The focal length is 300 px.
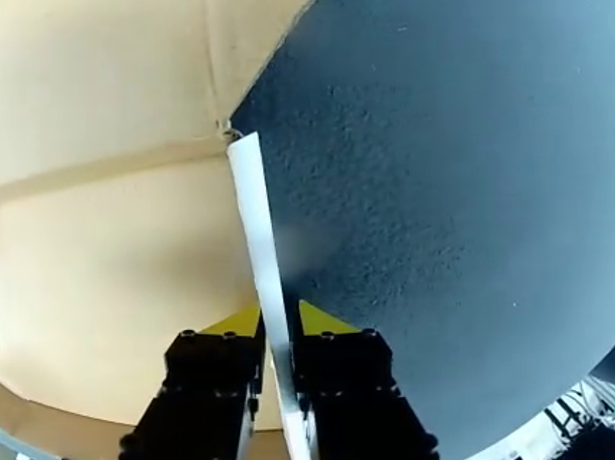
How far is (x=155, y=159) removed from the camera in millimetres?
94

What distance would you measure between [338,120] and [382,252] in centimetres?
5.1

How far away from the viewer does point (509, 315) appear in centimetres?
13.2

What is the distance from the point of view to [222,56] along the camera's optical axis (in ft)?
0.286

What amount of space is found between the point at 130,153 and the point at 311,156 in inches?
2.55

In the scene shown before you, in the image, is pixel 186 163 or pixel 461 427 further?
pixel 461 427

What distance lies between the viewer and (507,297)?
0.421ft

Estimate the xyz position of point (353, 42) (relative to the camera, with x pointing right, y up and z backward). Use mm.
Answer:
(18, 66, -92)

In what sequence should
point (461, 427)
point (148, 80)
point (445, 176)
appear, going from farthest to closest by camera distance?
1. point (461, 427)
2. point (445, 176)
3. point (148, 80)

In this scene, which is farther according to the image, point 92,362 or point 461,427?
point 461,427

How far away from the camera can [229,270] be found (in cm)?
10.8

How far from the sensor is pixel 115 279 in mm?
102

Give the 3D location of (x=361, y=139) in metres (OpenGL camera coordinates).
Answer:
(0.019, 0.031, -0.101)

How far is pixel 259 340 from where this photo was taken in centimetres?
8.5

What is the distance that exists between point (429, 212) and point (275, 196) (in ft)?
0.196

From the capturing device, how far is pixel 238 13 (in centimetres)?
8.3

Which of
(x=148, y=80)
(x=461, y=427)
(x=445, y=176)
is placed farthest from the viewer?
(x=461, y=427)

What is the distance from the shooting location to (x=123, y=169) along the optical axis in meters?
0.093

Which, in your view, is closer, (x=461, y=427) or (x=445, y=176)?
(x=445, y=176)

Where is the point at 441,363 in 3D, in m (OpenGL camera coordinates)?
(0.069, -0.069, -0.133)

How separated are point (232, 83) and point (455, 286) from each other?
4.80 inches

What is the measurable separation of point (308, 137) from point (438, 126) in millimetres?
51

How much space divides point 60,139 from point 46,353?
119 mm
